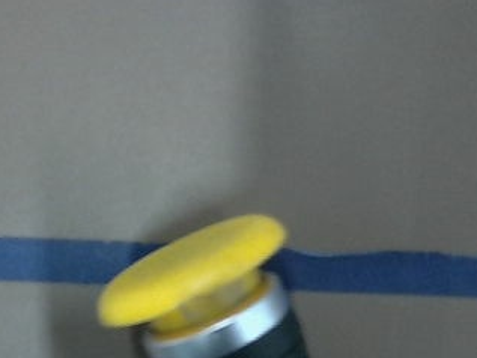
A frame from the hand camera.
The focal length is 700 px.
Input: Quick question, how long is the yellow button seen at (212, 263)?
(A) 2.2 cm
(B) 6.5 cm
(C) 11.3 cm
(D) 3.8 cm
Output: D
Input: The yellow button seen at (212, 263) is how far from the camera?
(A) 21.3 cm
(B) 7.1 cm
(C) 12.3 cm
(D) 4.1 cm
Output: C
